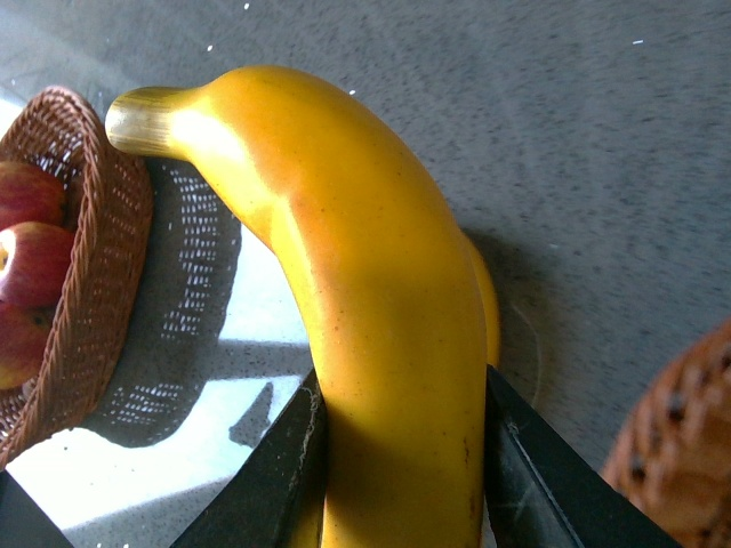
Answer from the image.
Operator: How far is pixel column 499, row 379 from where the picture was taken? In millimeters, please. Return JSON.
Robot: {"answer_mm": 93}
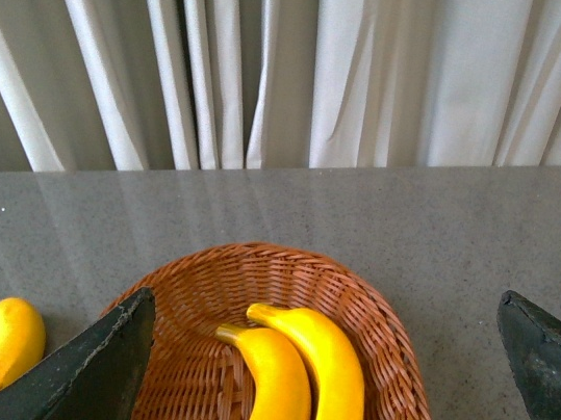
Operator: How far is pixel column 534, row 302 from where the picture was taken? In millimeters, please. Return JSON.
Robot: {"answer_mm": 406}
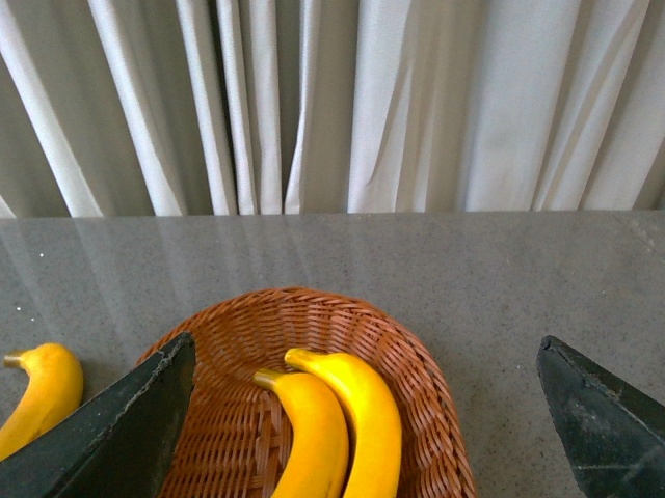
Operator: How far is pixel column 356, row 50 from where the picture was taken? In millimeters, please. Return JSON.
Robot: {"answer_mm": 524}
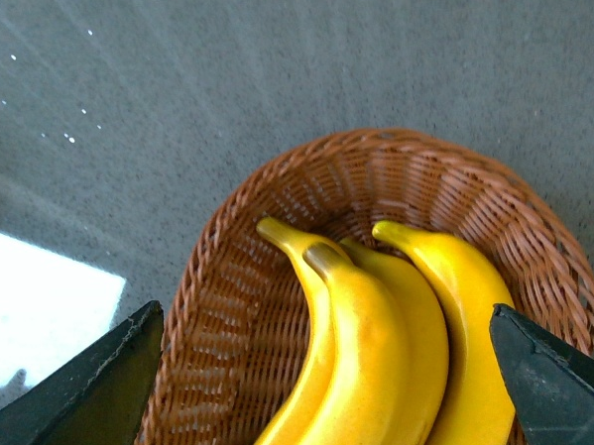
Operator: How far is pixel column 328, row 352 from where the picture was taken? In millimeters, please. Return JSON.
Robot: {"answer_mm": 222}
